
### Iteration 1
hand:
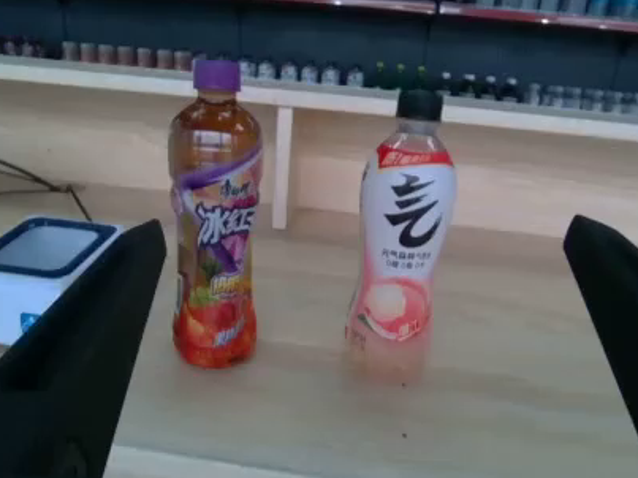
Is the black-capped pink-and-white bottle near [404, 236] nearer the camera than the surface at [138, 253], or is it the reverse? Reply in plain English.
In the depth comparison of the black-capped pink-and-white bottle near [404, 236] and the surface at [138, 253], the closer one is the surface at [138, 253].
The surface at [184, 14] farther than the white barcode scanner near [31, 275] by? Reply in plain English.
Behind the white barcode scanner near [31, 275], at a greater camera distance, sits the surface at [184, 14], by 1.631m.
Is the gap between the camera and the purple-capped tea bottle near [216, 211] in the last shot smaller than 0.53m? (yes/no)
Yes

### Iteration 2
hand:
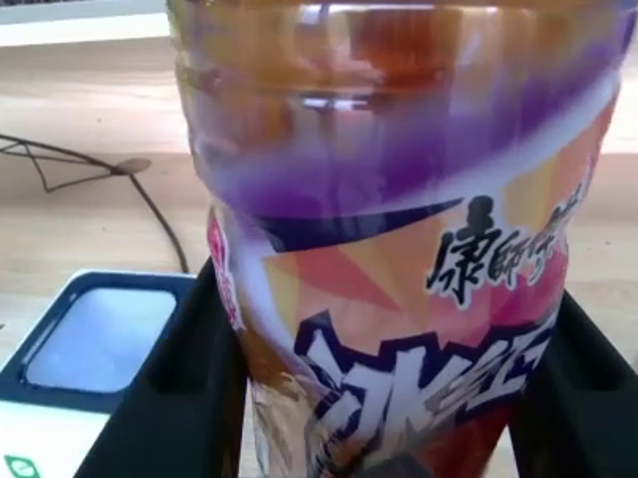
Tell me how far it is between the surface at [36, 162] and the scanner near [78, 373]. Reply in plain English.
The Euclidean distance from the surface at [36, 162] to the scanner near [78, 373] measures 0.494m.

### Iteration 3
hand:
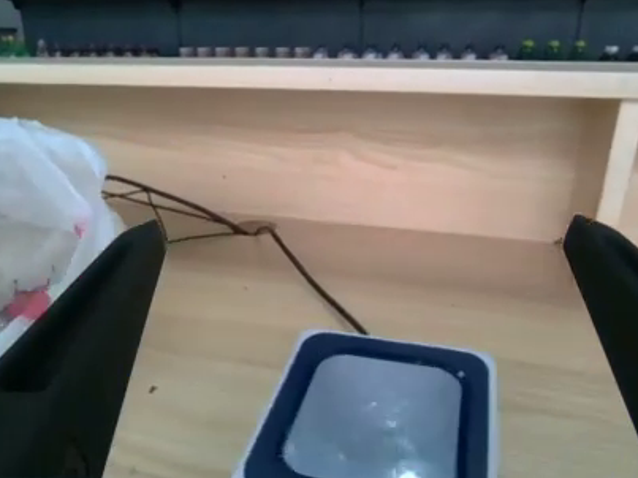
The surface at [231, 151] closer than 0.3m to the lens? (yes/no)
No
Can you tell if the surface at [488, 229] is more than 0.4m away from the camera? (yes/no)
Yes
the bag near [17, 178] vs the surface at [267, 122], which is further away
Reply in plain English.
When the bag near [17, 178] and the surface at [267, 122] are compared by camera distance, the farther is the surface at [267, 122].
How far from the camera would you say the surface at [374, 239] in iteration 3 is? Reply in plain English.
The camera is separated from the surface at [374, 239] in iteration 3 by 0.536m.
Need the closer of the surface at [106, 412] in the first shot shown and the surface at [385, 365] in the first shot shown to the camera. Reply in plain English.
Of the surface at [106, 412] in the first shot shown and the surface at [385, 365] in the first shot shown, the one in front from the camera's view is the surface at [106, 412] in the first shot shown.
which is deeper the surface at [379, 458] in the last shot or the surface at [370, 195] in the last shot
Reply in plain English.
Of the surface at [379, 458] in the last shot and the surface at [370, 195] in the last shot, the camera is farther from the surface at [370, 195] in the last shot.
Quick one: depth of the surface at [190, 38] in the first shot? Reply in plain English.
The estimated depth of the surface at [190, 38] in the first shot from the camera is 2.047m.
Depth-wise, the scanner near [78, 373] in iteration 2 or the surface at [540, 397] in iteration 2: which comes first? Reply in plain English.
Of the scanner near [78, 373] in iteration 2 and the surface at [540, 397] in iteration 2, the lower depth value goes to the surface at [540, 397] in iteration 2.
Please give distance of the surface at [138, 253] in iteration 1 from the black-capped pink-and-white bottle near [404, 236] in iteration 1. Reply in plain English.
The real-world distance between the surface at [138, 253] in iteration 1 and the black-capped pink-and-white bottle near [404, 236] in iteration 1 is approximately 0.255m.
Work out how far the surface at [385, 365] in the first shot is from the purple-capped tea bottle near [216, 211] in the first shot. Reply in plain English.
The distance of the surface at [385, 365] in the first shot from the purple-capped tea bottle near [216, 211] in the first shot is about 0.167m.
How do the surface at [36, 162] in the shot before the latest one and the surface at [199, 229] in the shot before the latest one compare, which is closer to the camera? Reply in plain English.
Between the surface at [36, 162] in the shot before the latest one and the surface at [199, 229] in the shot before the latest one, the one that comes first in depth is the surface at [199, 229] in the shot before the latest one.
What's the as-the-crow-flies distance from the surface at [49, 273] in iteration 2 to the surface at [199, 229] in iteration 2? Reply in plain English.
A straight line from the surface at [49, 273] in iteration 2 to the surface at [199, 229] in iteration 2 would be 0.131m long.
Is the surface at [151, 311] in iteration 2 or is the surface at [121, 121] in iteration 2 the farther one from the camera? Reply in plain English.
Of the surface at [151, 311] in iteration 2 and the surface at [121, 121] in iteration 2, the one sitting further away is the surface at [121, 121] in iteration 2.
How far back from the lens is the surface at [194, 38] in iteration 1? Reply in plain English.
The surface at [194, 38] in iteration 1 is at a depth of 2.046m.
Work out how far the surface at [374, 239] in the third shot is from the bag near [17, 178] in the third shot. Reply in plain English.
The actual distance between the surface at [374, 239] in the third shot and the bag near [17, 178] in the third shot is close to 0.322m.
